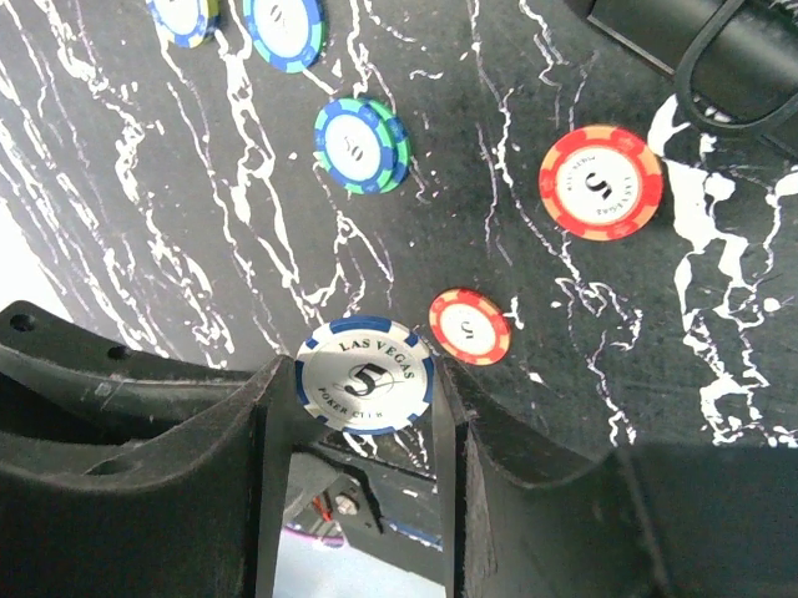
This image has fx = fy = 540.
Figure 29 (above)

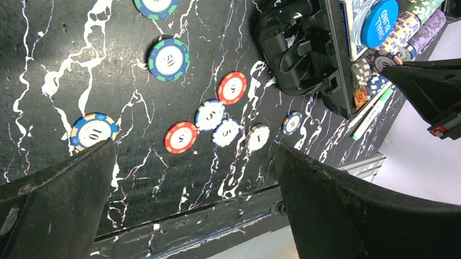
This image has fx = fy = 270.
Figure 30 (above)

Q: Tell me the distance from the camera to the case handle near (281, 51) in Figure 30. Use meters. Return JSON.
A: {"result_m": 0.295}
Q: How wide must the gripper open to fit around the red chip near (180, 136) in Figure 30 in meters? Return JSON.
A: {"result_m": 0.041}
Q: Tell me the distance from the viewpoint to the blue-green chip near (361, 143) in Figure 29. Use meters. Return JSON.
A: {"result_m": 0.219}
